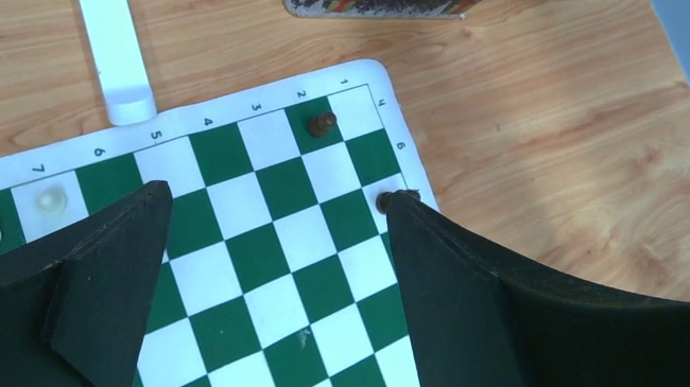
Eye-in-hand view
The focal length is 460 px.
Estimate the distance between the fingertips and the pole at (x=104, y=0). 8.5 inches, roughly.
